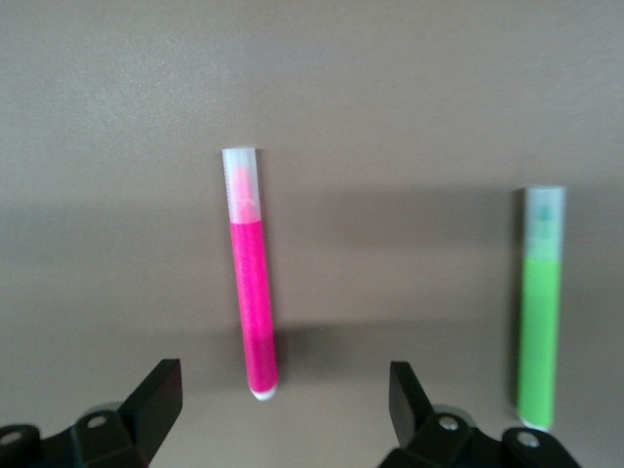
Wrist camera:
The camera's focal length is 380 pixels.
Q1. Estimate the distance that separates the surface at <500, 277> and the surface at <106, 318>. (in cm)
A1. Around 21.2 cm

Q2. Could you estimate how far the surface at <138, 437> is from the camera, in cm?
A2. Around 11.5 cm

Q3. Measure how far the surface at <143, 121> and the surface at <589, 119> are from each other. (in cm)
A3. Around 21.2 cm

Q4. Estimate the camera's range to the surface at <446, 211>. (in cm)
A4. Around 18.7 cm

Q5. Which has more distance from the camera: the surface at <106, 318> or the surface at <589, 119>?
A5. The surface at <106, 318>

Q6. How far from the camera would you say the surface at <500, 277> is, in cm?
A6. Around 19.4 cm

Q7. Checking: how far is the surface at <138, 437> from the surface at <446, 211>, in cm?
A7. Around 15.8 cm

